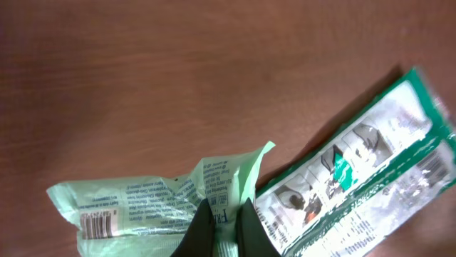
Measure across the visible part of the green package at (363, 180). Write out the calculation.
Real size ≈ 12.8 cm
Edge pixels: (330, 139), (399, 225)
Apparent size = √((399 - 330)² + (225 - 139)²) = 110 px
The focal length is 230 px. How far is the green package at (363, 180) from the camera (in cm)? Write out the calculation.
Depth = focal length × real size / apparent size = 230 × 12.8 / 110 = 26.8 cm
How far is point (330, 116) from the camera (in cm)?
26.3
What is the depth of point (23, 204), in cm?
22.3
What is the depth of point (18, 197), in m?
0.222
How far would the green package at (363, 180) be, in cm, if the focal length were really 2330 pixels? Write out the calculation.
Depth = focal length × real size / apparent size = 2330 × 12.8 / 110 = 271.1 cm
